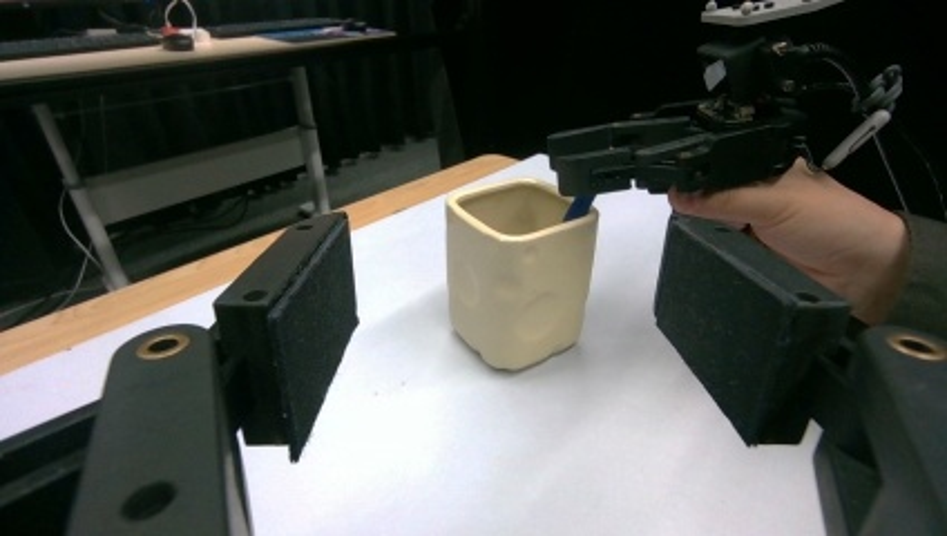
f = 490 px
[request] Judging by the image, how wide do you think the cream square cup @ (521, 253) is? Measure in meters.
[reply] about 0.095m
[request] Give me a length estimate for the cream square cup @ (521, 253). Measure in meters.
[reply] about 0.134m
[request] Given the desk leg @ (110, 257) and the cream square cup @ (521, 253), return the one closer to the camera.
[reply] the cream square cup
